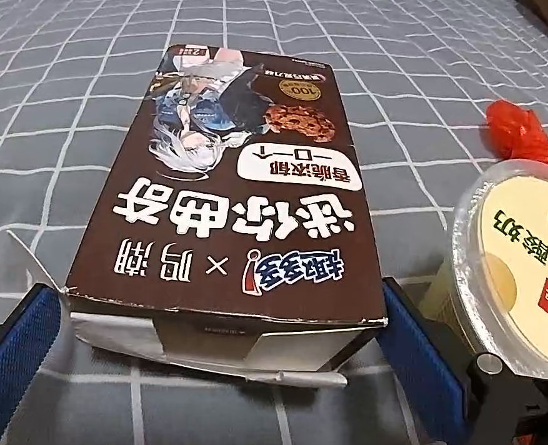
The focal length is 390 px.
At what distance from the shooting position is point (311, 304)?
0.330ft

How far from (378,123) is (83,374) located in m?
0.215

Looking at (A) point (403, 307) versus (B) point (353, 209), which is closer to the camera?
(A) point (403, 307)

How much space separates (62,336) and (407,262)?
149 mm

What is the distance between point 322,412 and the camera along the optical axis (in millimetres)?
126

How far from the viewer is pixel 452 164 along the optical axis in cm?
21.8

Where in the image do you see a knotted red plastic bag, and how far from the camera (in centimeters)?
(522, 135), 19.3 centimeters

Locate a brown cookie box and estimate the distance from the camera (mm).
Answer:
(215, 210), 116 mm

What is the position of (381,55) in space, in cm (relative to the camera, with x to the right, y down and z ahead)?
(10.2, -14.7, 31.7)

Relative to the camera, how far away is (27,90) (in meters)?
0.231

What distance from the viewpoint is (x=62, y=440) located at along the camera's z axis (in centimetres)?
10.0

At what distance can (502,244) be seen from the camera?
3.97 inches

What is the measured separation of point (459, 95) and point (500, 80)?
9.2cm

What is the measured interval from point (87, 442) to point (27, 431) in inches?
0.88

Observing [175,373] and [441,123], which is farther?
[441,123]

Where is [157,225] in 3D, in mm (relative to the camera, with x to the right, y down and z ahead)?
(-34, 1, 110)

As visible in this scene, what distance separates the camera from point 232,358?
0.114 meters

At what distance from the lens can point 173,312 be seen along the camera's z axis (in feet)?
0.310

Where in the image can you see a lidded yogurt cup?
(547,265)

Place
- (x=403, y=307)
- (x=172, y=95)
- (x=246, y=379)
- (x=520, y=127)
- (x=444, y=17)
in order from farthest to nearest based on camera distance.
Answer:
1. (x=444, y=17)
2. (x=520, y=127)
3. (x=172, y=95)
4. (x=246, y=379)
5. (x=403, y=307)
